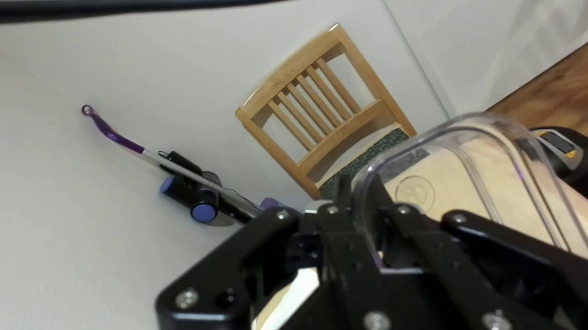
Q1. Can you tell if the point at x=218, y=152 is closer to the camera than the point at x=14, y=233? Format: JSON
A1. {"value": false}

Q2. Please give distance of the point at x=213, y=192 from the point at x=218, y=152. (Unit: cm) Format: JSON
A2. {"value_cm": 16.0}

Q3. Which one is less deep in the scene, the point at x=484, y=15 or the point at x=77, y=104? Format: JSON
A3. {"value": "point at x=77, y=104"}

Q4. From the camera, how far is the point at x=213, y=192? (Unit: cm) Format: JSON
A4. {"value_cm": 127.5}

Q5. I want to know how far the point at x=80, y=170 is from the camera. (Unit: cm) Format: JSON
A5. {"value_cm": 97.5}

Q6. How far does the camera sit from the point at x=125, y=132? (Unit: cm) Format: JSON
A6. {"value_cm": 119.8}

